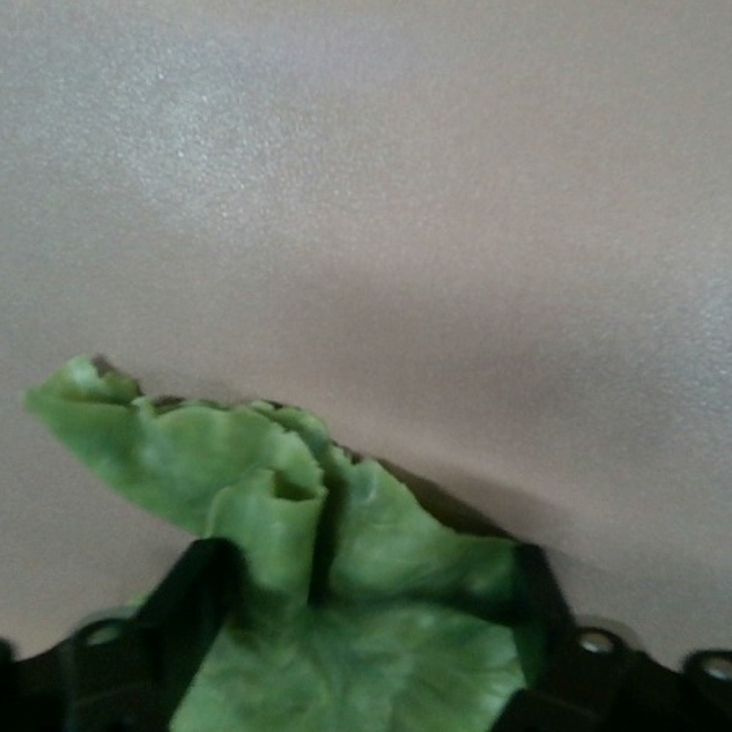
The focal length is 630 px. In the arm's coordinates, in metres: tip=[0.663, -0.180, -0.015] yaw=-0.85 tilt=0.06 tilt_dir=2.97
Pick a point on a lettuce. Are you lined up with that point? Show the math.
Lettuce: at (305, 578)
Spot straight below the gripper: (365, 586)
Offset right in the picture ≈ -0.012 m
Offset up in the picture ≈ 0.014 m
Picture right, in the arm's axes = (cos(yaw), sin(yaw)) = (cos(-0.85), sin(-0.85)) = (0.660, -0.751)
Picture up, in the arm's axes = (-sin(yaw), cos(yaw)) = (0.751, 0.660)
Move = offset right × picture right + offset up × picture up = -0.012 × (0.660, -0.751) + 0.014 × (0.751, 0.660) = (0.003, 0.018) m
New position = tip + move = (0.663, -0.180) + (0.003, 0.018) = (0.666, -0.162) m
Length of the move = √(0.003² + 0.018²) = 0.018 m
Lined up (within 0.02 m)? 0.018 < 0.02, so yes
